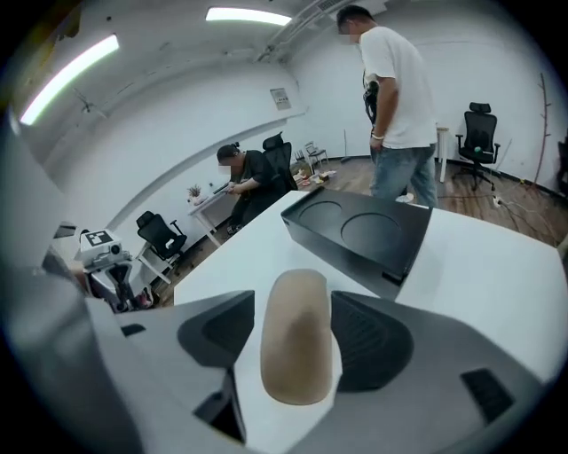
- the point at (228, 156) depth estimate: 0.98 m
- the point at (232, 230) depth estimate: 1.83 m
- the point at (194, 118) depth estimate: 1.57 m
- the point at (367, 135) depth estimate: 2.10 m
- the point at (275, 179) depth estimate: 1.11 m
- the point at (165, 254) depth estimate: 1.66 m
